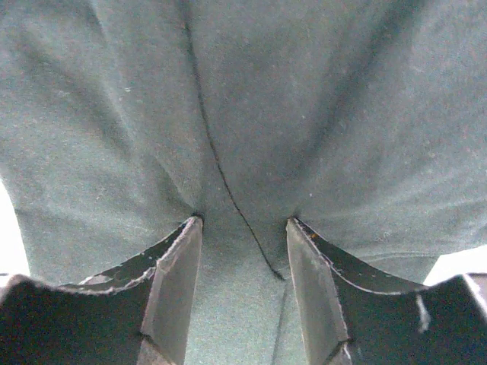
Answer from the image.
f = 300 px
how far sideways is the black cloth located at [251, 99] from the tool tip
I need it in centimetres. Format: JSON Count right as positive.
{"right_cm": 0.4}

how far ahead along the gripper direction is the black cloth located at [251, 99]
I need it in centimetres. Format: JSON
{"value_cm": 2.4}

